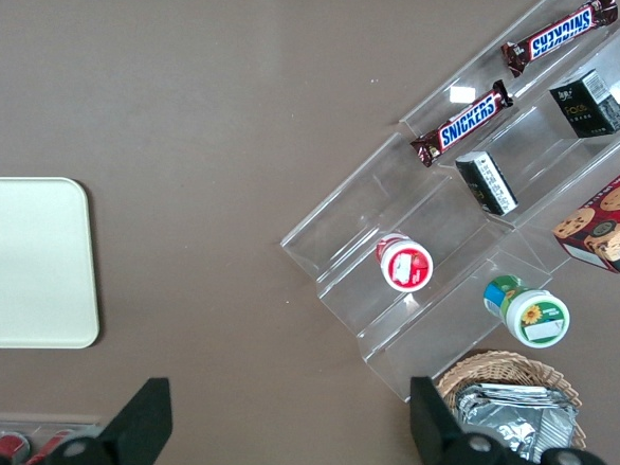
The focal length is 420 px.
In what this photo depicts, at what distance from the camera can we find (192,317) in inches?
24.77

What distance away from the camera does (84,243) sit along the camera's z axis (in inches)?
24.31

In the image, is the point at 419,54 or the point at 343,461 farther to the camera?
the point at 343,461

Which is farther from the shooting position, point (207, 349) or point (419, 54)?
point (207, 349)

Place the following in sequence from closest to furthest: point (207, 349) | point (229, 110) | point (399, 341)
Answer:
point (399, 341), point (229, 110), point (207, 349)

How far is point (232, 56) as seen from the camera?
1.863 ft

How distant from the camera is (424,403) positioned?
0.392ft

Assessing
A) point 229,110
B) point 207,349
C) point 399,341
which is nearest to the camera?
point 399,341

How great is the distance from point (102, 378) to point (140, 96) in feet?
1.390

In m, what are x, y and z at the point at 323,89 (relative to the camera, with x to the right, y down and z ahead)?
(0.018, -0.194, 0.570)

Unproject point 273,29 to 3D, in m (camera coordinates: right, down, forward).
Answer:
(-0.048, -0.268, 0.560)

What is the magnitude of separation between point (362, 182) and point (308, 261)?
0.444 ft

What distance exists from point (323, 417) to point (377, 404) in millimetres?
86

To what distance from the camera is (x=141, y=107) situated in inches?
22.99

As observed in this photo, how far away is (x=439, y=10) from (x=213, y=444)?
2.323 ft

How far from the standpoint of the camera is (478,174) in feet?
1.422

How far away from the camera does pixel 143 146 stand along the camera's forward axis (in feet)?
1.945

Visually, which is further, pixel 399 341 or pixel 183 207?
pixel 183 207

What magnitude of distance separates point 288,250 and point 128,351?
0.291 m

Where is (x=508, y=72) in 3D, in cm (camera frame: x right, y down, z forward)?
(26.1, -21.0, 55.0)

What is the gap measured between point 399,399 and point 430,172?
0.366m

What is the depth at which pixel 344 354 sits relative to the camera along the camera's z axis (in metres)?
0.633

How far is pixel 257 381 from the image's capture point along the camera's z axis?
2.104ft
